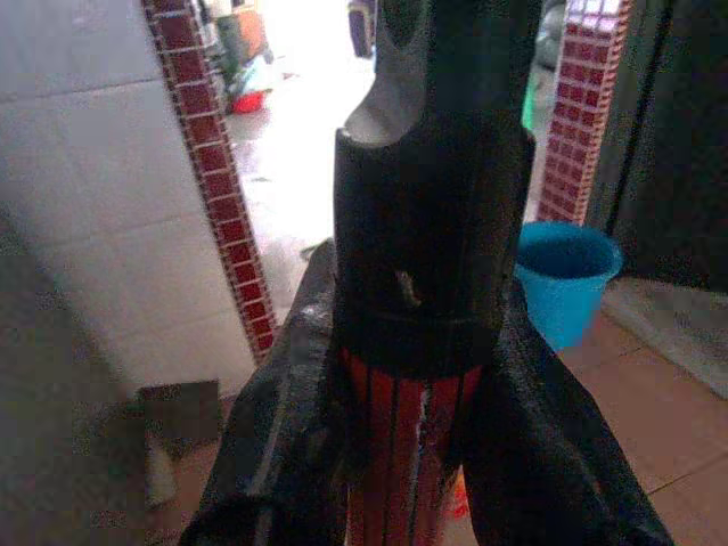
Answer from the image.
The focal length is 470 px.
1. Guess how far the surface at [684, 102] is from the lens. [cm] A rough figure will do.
97 cm
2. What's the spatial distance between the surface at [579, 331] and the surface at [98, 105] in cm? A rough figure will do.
99 cm
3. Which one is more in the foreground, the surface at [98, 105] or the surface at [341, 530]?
The surface at [341, 530]
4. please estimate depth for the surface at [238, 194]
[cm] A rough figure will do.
79 cm
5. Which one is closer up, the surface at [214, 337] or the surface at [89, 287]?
The surface at [89, 287]
